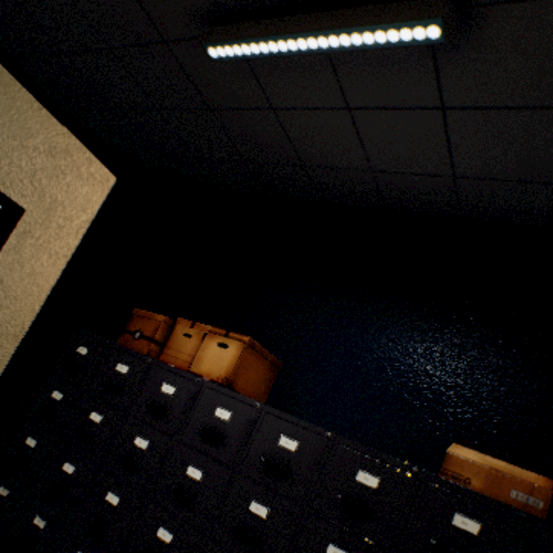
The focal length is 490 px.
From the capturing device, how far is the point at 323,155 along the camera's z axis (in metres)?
3.23

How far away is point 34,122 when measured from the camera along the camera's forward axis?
4273 millimetres

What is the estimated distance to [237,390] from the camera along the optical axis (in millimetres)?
2583

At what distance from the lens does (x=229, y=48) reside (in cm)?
259

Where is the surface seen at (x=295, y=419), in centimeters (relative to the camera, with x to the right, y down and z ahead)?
(9, 67, 221)

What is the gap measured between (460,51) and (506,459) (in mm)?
1720

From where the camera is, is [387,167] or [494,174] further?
[387,167]

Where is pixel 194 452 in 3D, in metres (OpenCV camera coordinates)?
(-0.41, 0.89, 2.33)

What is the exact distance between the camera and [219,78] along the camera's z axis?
3.01 m

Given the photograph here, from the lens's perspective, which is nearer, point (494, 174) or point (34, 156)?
point (494, 174)

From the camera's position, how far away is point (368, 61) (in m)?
2.45

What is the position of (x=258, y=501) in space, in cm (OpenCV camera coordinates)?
(-8, 102, 208)

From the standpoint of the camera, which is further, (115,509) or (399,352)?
(399,352)

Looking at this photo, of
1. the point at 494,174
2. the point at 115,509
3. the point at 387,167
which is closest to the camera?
the point at 115,509

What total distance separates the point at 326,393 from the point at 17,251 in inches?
121

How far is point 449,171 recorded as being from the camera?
2866 mm

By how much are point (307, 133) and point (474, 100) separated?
1016 mm

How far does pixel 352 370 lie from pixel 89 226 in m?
3.17

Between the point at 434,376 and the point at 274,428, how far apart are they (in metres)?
1.05

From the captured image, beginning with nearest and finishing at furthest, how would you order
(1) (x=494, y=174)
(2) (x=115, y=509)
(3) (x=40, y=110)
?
(2) (x=115, y=509), (1) (x=494, y=174), (3) (x=40, y=110)

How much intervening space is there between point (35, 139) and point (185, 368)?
9.13 feet

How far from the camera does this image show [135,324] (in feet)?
10.2

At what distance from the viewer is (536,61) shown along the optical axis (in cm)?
210
